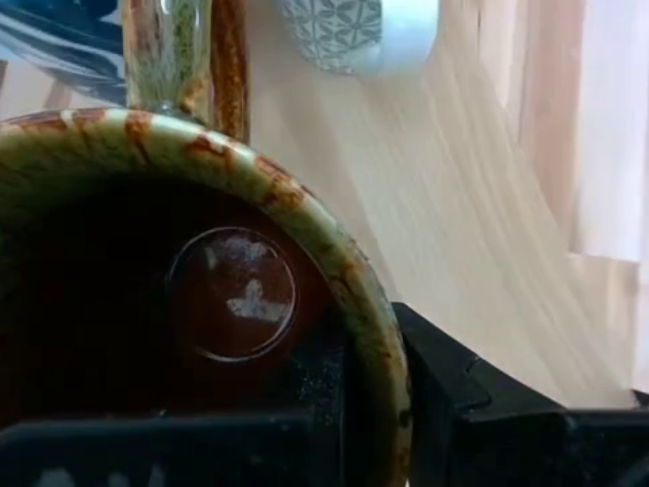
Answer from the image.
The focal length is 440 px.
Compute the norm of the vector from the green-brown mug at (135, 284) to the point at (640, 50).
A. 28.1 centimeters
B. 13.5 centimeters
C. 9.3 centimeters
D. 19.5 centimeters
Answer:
A
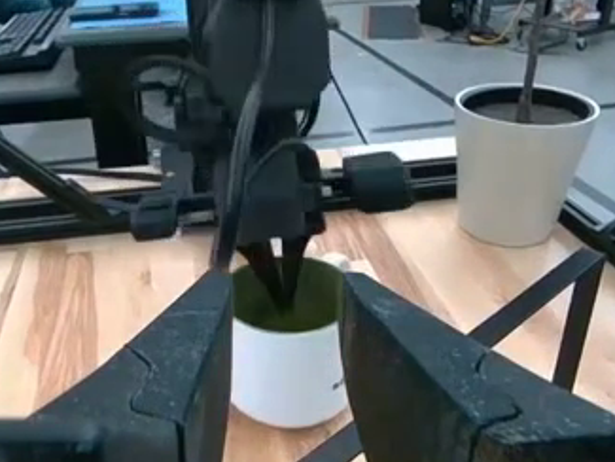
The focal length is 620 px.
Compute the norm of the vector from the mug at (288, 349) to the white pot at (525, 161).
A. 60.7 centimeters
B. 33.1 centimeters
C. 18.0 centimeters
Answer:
B
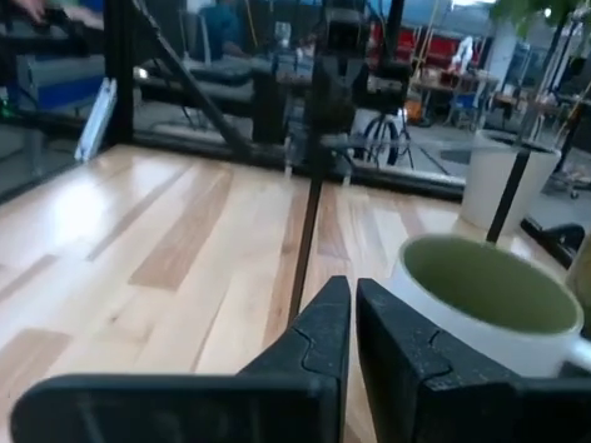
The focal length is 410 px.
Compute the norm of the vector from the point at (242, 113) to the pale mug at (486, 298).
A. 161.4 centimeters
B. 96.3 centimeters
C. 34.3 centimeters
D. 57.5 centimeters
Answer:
B
